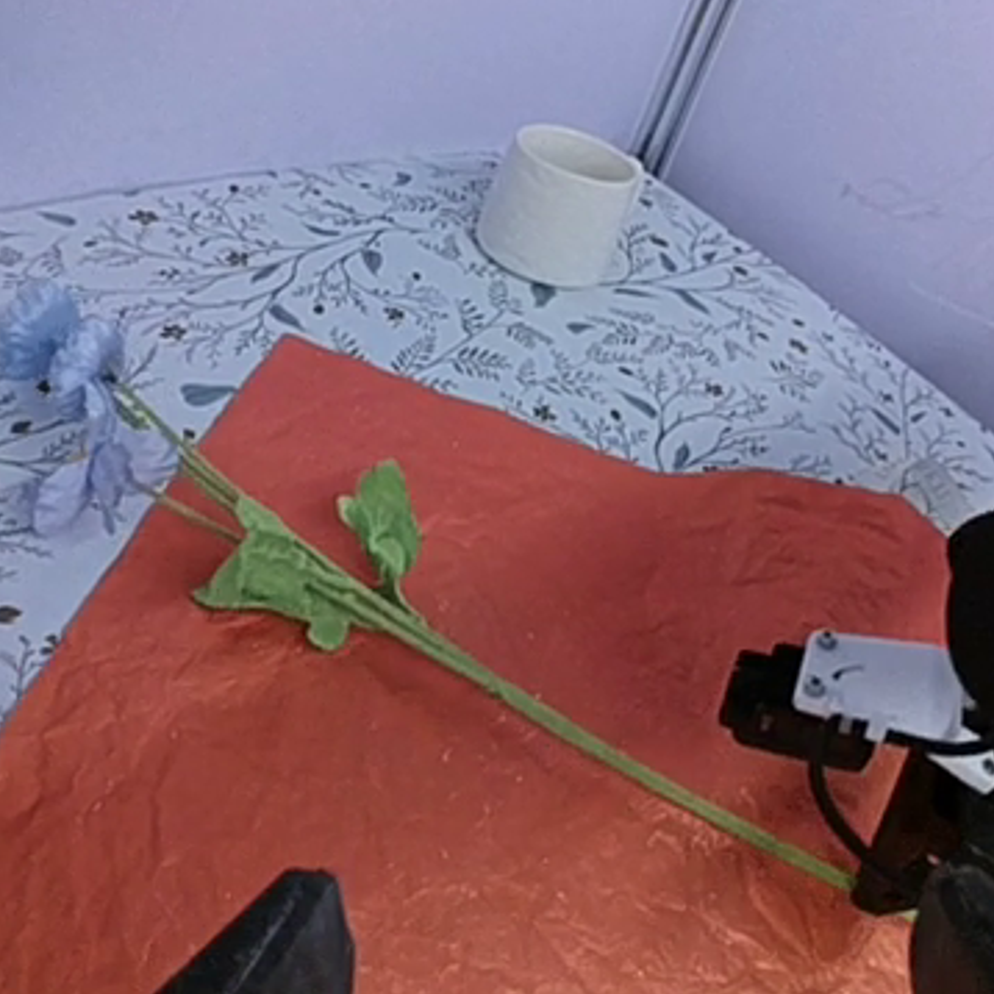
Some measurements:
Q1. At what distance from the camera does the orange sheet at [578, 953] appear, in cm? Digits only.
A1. 30.1

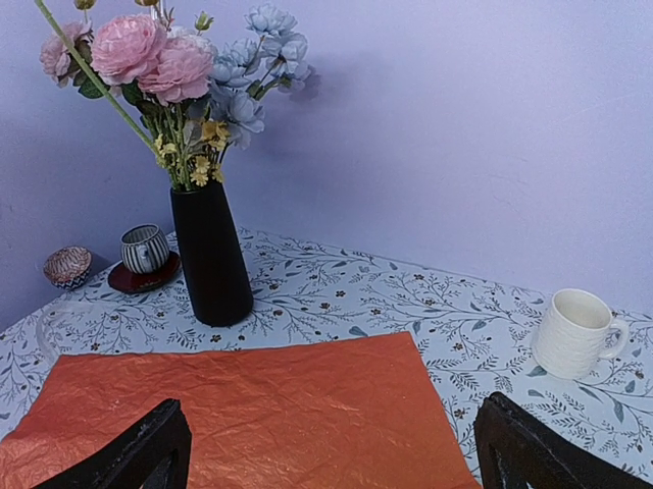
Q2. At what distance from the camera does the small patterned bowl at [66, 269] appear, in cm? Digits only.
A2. 59.8

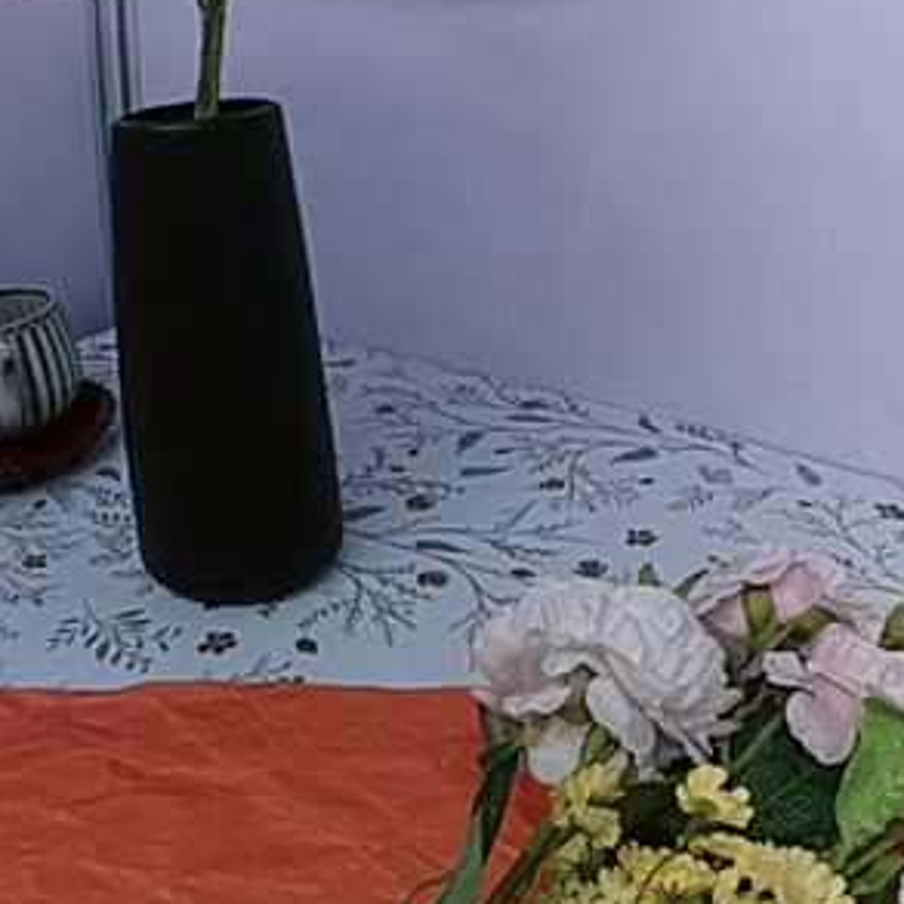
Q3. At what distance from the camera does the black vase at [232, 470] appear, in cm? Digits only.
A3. 43.4

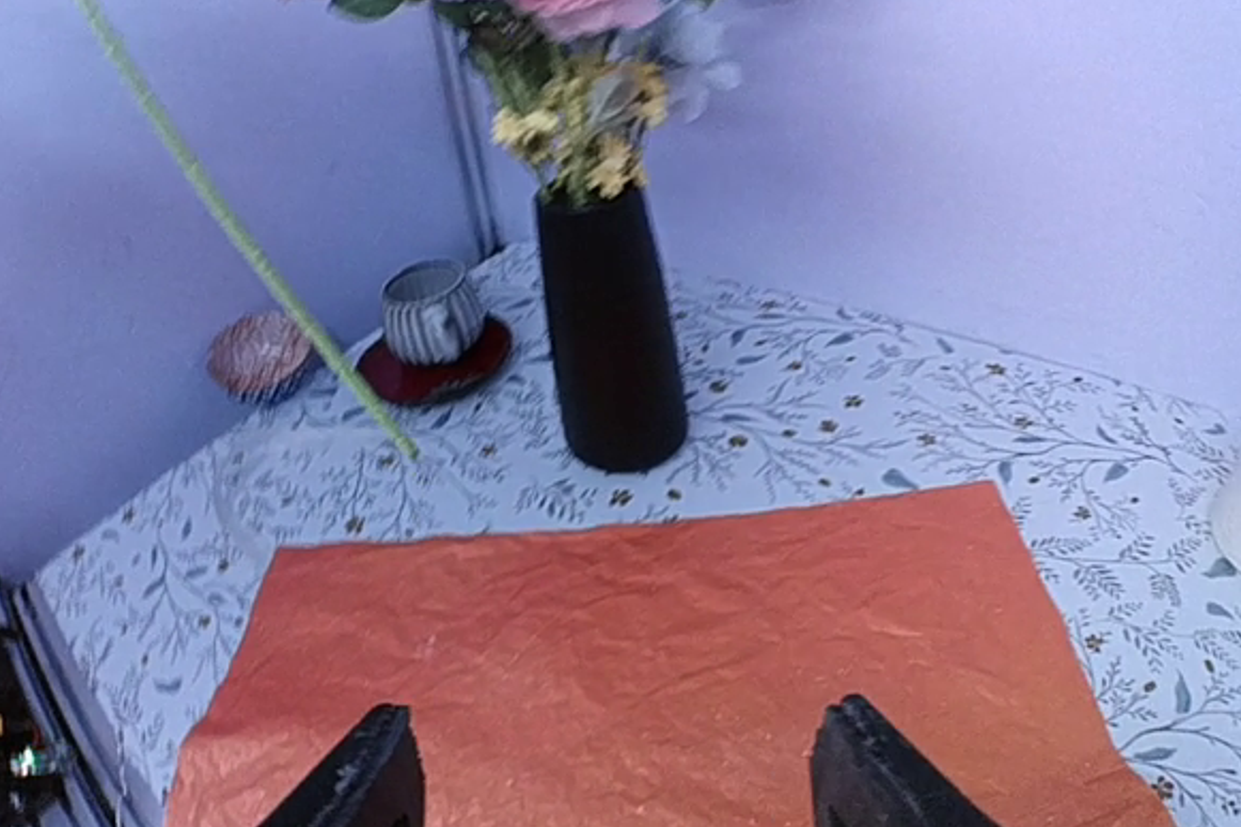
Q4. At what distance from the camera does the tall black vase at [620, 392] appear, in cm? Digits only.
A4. 50.8

